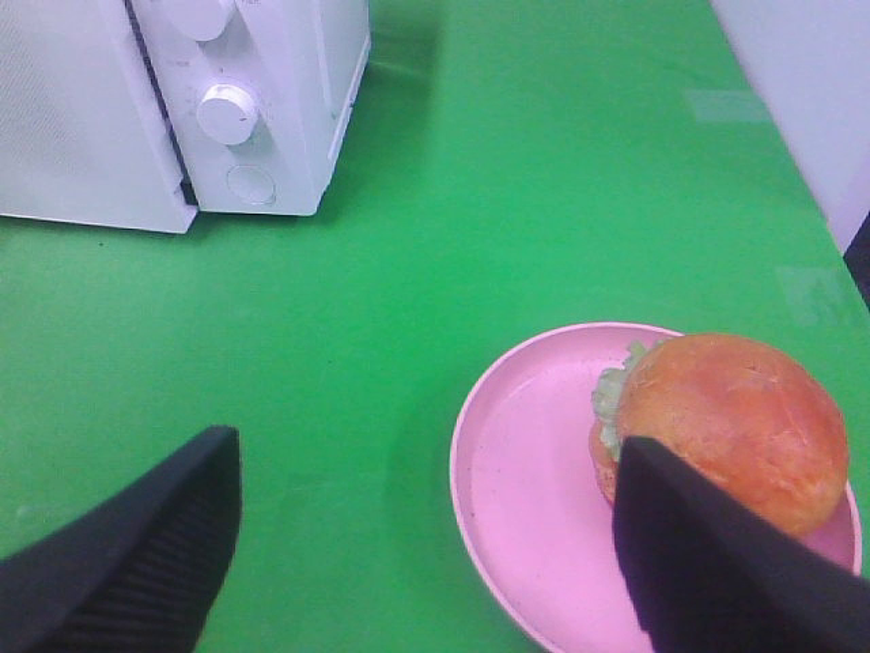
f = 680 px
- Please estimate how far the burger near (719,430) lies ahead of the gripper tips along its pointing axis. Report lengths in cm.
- 15 centimeters
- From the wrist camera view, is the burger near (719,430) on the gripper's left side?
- no
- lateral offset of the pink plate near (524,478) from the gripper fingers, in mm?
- 54 millimeters right
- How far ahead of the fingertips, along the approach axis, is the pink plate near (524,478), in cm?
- 22 centimeters
